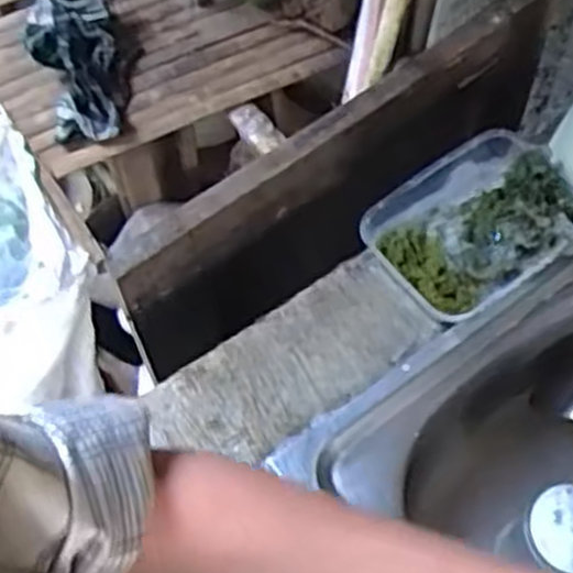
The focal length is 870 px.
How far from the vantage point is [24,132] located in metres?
1.053

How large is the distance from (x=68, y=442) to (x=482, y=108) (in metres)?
0.653

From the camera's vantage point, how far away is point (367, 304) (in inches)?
27.47

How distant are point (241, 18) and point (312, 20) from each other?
0.104 meters

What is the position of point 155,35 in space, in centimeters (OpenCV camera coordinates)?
(-17.4, -33.5, 114.7)

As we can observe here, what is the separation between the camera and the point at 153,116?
1055mm

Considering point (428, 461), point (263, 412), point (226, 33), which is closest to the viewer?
point (263, 412)

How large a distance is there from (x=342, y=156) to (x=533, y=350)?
231 mm

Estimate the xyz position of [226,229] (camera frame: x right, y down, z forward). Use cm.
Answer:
(-4.9, -4.7, 71.1)

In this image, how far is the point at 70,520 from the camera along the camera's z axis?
1.137ft

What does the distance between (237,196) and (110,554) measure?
0.380 meters

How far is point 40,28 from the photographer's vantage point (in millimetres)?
1037

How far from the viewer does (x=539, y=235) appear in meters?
0.668

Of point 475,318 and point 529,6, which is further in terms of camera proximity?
point 529,6

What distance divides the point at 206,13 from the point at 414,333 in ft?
2.225

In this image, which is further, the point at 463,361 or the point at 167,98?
the point at 167,98

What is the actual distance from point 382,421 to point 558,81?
0.523 meters

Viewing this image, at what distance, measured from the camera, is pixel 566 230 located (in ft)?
2.190

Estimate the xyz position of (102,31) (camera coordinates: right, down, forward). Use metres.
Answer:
(-0.227, -0.316, 1.067)

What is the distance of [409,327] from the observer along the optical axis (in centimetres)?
68.9

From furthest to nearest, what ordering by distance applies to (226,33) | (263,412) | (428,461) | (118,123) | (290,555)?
(226,33), (118,123), (428,461), (263,412), (290,555)

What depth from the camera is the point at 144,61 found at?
1.117 meters

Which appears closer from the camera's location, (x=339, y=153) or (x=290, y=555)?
(x=290, y=555)
